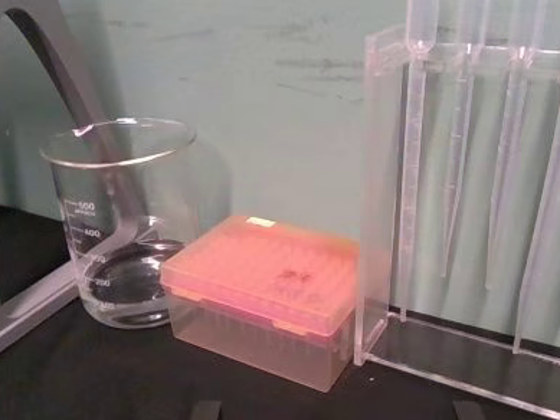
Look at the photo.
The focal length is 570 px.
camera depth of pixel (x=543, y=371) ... 31.6 centimeters
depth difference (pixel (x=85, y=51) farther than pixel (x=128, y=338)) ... 6.5 centimeters
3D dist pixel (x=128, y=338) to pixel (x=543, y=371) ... 25.5 centimeters
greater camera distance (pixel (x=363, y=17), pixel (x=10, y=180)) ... pixel (x=10, y=180)
